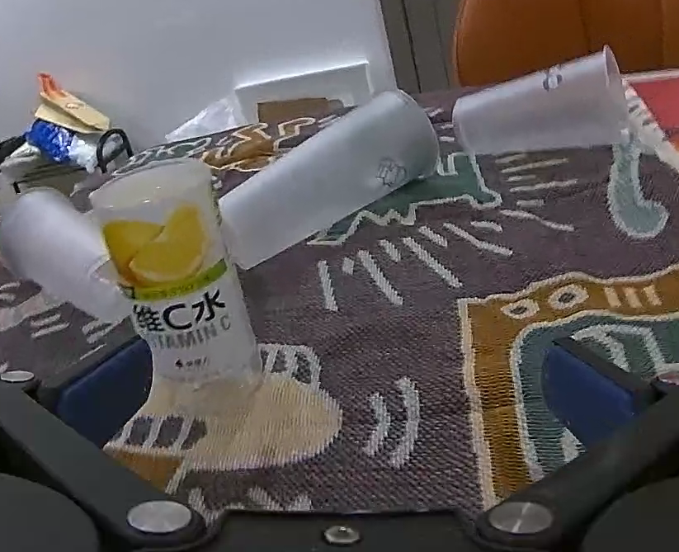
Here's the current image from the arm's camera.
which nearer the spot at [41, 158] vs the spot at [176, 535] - The spot at [176, 535].
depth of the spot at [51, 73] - 199.6 cm.
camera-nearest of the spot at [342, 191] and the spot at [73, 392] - The spot at [73, 392].
